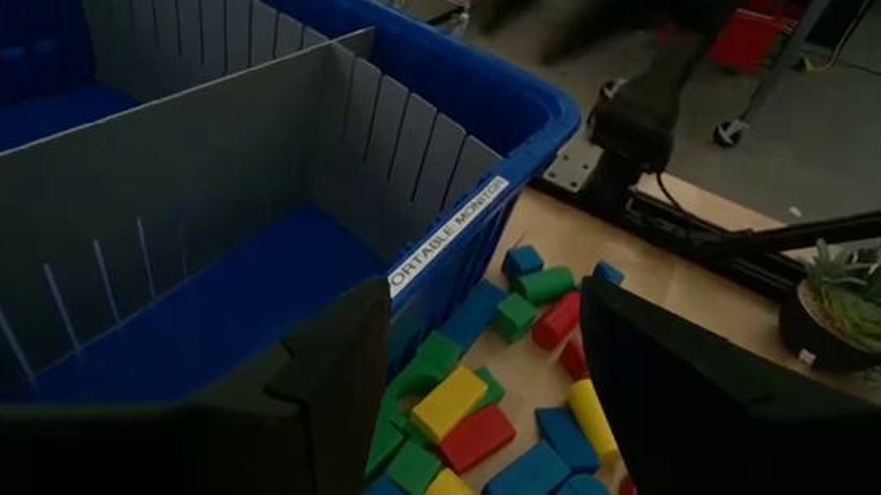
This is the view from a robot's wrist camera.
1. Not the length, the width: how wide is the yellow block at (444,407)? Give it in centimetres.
3.0 centimetres
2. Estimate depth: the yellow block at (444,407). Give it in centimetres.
39.2 centimetres
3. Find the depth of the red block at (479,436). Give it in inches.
15.5 inches
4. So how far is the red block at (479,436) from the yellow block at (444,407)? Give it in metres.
0.035 metres
